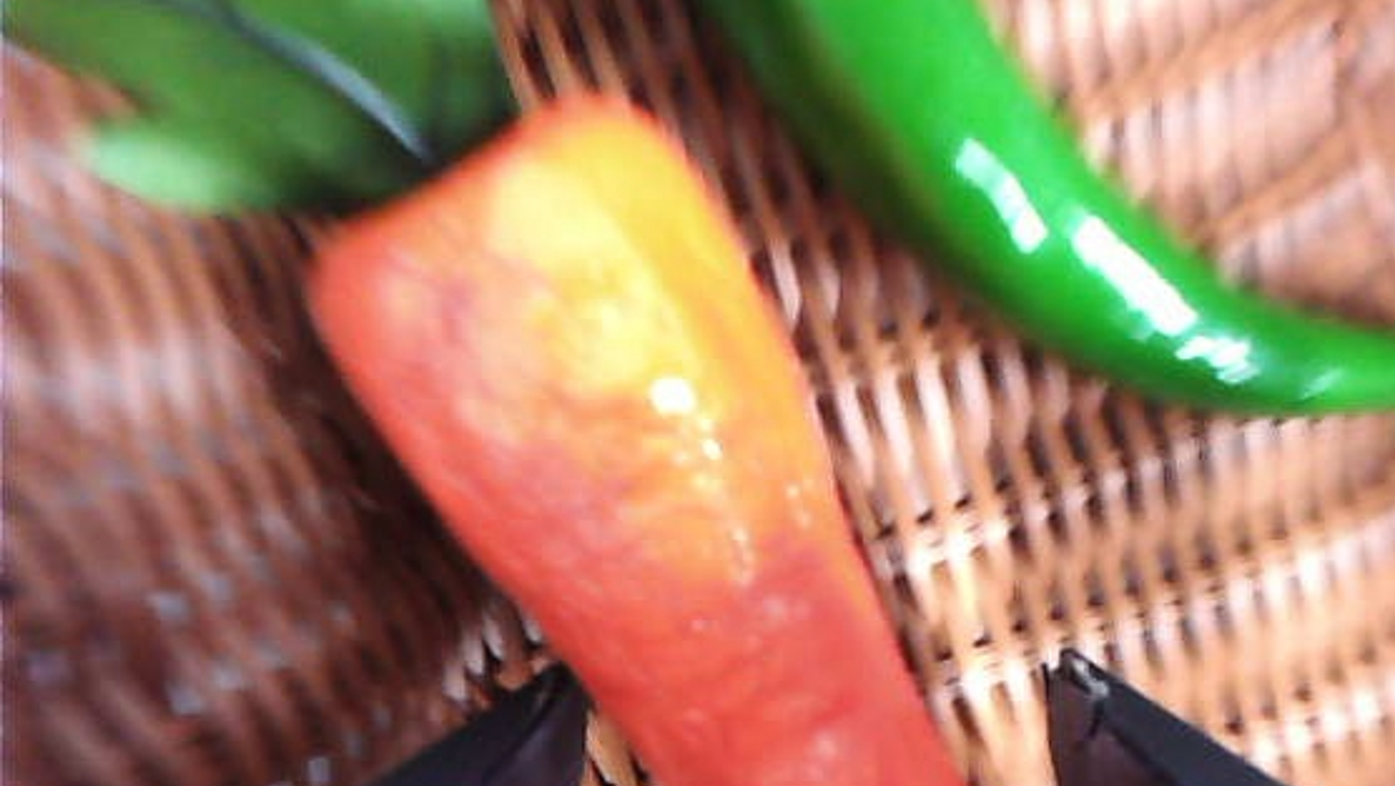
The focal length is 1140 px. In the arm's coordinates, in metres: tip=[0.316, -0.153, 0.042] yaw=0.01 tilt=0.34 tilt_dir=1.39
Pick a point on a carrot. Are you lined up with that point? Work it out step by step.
Carrot: pixel (681, 586)
Spot straight below the gripper: (811, 654)
Error right in the image ≈ -0.015 m
Error up in the image ≈ 0.015 m
Image right, in the arm's axes = (cos(yaw), sin(yaw)) = (cos(0.01), sin(0.01)) = (1.000, 0.010)
Image up, in the arm's axes = (-sin(yaw), cos(yaw)) = (-0.010, 1.000)
Move = error right * image right + error up * image up = -0.015 * (1.000, 0.010) + 0.015 * (-0.010, 1.000) = (-0.015, 0.015) m
Target = tip + move = (0.316, -0.153) + (-0.015, 0.015) = (0.301, -0.138) m
Length of the move = sqrt((-0.015)^2 + 0.015^2) = 0.021 m
Lined up (within 0.02 m)? 0.021 >= 0.02, so no
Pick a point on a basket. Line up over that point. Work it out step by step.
Basket: pixel (1205, 538)
Spot straight below the gripper: (811, 654)
Error right in the image ≈ 0.055 m
Error up in the image ≈ 0.014 m
Image right, in the arm's axes = (cos(yaw), sin(yaw)) = (cos(0.01), sin(0.01)) = (1.000, 0.010)
Image up, in the arm's axes = (-sin(yaw), cos(yaw)) = (-0.010, 1.000)
Move = error right * image right + error up * image up = 0.055 * (1.000, 0.010) + 0.014 * (-0.010, 1.000) = (0.055, 0.015) m
Target = tip + move = (0.316, -0.153) + (0.055, 0.015) = (0.371, -0.138) m
Length of the move = sqrt(0.055^2 + 0.015^2) = 0.057 m
Lined up already (within 0.02 m)? 0.057 >= 0.02, so no
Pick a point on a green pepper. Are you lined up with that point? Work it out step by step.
Green pepper: pixel (1004, 187)
Spot straight below the gripper: (811, 654)
Error right in the image ≈ 0.021 m
Error up in the image ≈ 0.057 m
Image right, in the arm's axes = (cos(yaw), sin(yaw)) = (cos(0.01), sin(0.01)) = (1.000, 0.010)
Image up, in the arm's axes = (-sin(yaw), cos(yaw)) = (-0.010, 1.000)
Move = error right * image right + error up * image up = 0.021 * (1.000, 0.010) + 0.057 * (-0.010, 1.000) = (0.020, 0.057) m
Target = tip + move = (0.316, -0.153) + (0.020, 0.057) = (0.336, -0.096) m
Length of the move = sqrt(0.020^2 + 0.057^2) = 0.060 m
Lined up (within 0.02 m)? 0.060 >= 0.02, so no
